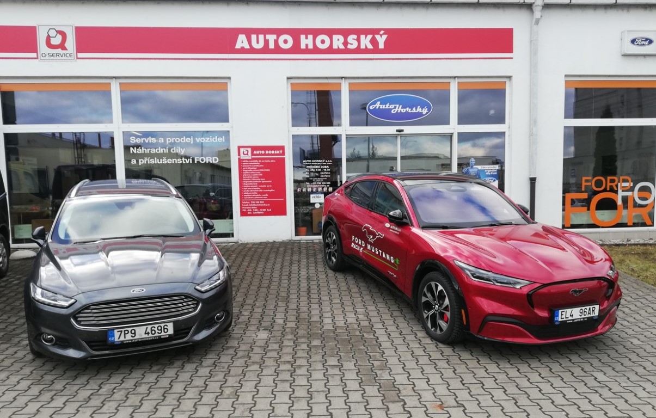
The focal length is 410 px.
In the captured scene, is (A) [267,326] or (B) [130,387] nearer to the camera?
(B) [130,387]

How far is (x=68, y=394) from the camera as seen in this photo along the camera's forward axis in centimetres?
321

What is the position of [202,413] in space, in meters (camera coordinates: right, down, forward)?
(-0.90, 1.47, 2.95)

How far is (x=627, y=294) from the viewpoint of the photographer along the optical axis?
5.62 metres

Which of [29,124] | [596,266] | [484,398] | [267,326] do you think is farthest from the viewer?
[29,124]

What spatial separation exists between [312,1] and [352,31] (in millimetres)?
1045

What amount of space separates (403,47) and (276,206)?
14.7 feet

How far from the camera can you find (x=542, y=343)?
3473 millimetres

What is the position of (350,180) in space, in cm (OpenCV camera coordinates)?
(37, -46, 657)

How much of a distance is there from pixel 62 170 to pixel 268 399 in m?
8.01

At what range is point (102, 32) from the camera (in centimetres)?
847

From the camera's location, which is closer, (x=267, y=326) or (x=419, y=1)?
(x=267, y=326)

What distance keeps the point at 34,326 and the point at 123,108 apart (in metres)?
6.52

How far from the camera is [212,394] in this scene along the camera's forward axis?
321 centimetres

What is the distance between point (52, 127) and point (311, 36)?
583cm

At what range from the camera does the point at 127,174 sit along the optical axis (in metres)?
8.94

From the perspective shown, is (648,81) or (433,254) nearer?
(433,254)

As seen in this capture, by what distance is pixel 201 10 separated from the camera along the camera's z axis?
28.3 feet

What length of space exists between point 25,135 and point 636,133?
1350 centimetres

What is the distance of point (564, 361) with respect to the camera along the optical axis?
369 cm

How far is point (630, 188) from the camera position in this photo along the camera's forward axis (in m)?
9.49

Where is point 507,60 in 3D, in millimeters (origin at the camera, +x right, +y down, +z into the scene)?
(3997, -3310, 9164)

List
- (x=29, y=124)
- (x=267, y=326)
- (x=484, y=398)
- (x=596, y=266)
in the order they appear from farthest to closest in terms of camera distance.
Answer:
(x=29, y=124)
(x=267, y=326)
(x=596, y=266)
(x=484, y=398)
